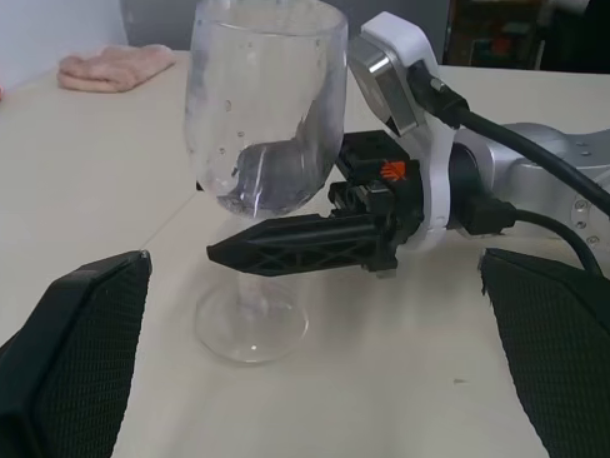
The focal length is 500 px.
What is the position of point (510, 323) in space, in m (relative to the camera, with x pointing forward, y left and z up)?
(0.095, -0.038, -0.018)

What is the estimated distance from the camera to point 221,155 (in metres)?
0.20

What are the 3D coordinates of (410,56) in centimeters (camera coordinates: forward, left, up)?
(19.3, -4.1, 6.7)

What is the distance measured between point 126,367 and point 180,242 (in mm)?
268

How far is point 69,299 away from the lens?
71 mm

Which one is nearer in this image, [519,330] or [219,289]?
[519,330]

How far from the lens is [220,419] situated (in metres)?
0.24

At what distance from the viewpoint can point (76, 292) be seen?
0.239 feet

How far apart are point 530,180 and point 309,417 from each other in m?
0.15

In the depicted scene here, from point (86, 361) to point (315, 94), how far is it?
0.14 meters

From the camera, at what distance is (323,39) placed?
0.597ft

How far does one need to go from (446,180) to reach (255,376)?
0.448 ft

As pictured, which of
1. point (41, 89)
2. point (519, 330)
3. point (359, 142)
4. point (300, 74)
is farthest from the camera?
point (41, 89)

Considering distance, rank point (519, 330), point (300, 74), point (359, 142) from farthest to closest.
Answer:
point (359, 142), point (300, 74), point (519, 330)

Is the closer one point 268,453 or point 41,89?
point 268,453

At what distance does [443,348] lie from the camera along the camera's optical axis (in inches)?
10.59

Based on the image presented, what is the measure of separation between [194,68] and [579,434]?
0.574 ft

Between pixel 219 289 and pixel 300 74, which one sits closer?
pixel 300 74

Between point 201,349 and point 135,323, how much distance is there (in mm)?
185

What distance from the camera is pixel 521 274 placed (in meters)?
0.09

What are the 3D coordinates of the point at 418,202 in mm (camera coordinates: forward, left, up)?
(225, -50, 12)

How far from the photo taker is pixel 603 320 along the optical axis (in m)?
0.07

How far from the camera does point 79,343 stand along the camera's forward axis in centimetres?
6.7
